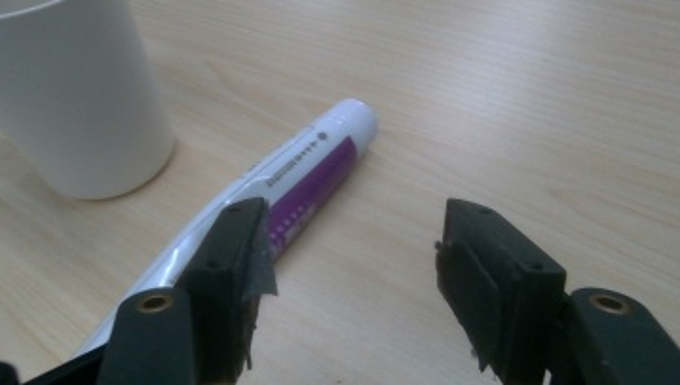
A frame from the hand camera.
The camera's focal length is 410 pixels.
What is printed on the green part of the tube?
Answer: There is no green part; it's white and purple.
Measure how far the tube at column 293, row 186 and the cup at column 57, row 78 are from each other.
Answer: 4.0 inches.
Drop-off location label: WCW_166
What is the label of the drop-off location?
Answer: WCW_166
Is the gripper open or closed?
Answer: Open
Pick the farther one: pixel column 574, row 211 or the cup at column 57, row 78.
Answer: Pixel column 574, row 211.
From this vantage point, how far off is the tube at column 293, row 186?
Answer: 7.1 inches.
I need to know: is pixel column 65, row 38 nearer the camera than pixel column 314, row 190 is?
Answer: Yes.
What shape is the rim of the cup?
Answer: Round
